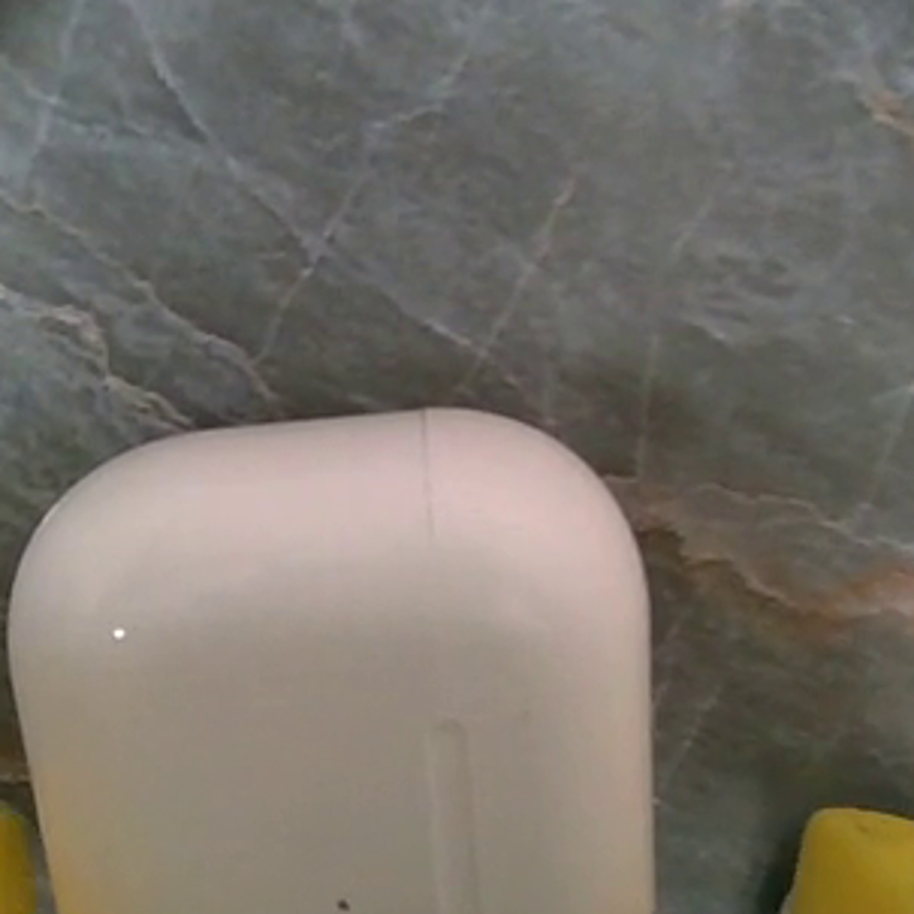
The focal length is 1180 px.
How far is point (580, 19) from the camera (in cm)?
8.4
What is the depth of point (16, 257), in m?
0.087
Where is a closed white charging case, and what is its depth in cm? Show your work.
Pixel: (339, 764)
Endpoints: (34, 789), (649, 776)
Size in pixels = √((649 − 34)² + (789 − 776)²) = 615 px
Real size ≈ 4.3 cm
Distance from the camera = focal length × real size ÷ size in pixels = 1180 × 4.3 ÷ 615 = 8.3 cm
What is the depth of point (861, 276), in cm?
9.0
